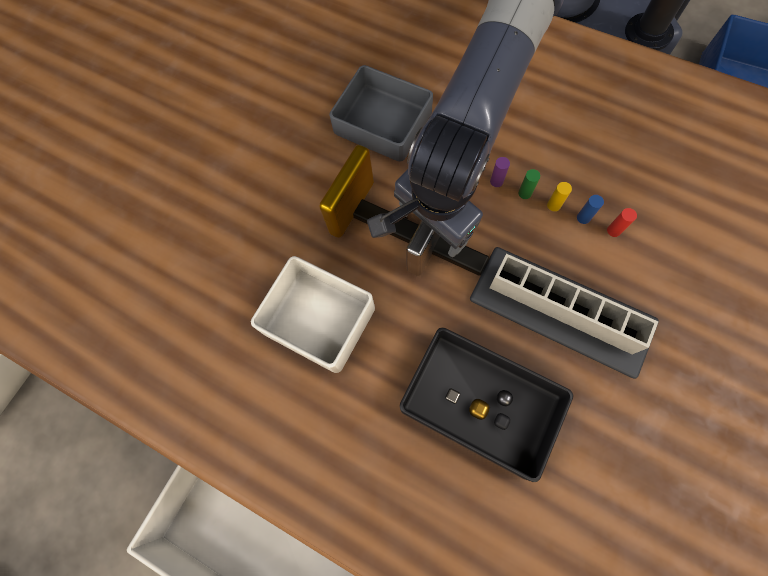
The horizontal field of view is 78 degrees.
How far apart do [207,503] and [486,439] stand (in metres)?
1.124

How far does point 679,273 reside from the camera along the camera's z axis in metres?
0.720

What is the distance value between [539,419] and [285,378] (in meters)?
0.369

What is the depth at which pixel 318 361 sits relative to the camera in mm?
648

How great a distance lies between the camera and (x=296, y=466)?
0.664 metres

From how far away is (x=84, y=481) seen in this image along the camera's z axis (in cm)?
148.8

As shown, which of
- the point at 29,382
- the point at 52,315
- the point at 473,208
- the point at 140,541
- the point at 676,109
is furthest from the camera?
the point at 29,382

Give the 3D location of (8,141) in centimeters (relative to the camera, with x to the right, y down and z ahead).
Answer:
(-68.6, -26.8, 86.4)

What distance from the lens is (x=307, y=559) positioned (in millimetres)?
1374

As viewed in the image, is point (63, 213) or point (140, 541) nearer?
point (63, 213)

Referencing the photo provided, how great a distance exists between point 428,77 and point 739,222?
56.4 centimetres

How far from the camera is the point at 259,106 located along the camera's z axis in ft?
2.817

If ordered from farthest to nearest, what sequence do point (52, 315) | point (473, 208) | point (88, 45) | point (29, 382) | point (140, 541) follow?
point (29, 382) → point (140, 541) → point (88, 45) → point (52, 315) → point (473, 208)

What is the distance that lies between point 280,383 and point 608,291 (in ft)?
1.682

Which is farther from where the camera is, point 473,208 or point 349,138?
point 349,138

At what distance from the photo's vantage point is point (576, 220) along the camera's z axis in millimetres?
756

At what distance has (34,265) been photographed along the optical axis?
2.569ft

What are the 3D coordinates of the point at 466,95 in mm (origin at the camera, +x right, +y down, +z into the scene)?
(82, -192, 473)

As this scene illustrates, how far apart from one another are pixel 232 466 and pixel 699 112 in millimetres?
942

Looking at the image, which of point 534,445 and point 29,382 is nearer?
point 534,445

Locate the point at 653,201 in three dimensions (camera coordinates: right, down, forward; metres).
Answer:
(0.433, -0.139, 0.760)

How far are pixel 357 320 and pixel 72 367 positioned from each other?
452mm

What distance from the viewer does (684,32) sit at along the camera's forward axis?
6.236ft
